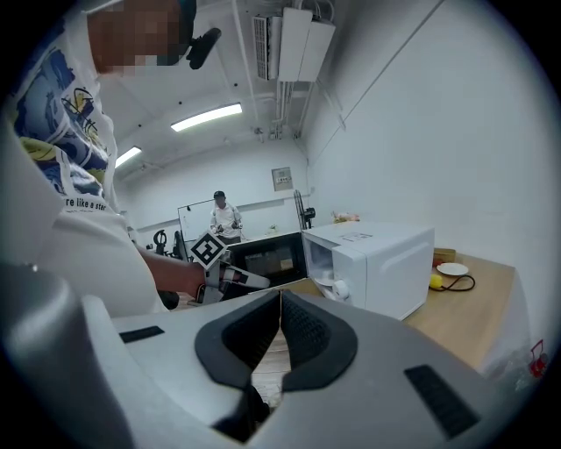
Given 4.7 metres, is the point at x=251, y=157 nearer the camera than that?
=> yes
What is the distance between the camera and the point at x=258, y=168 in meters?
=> about 3.12 metres
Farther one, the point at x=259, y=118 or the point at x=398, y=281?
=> the point at x=259, y=118
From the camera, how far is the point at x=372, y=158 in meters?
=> about 1.08 metres
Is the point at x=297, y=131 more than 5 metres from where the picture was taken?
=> no
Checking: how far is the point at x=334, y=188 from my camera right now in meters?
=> about 2.05 metres
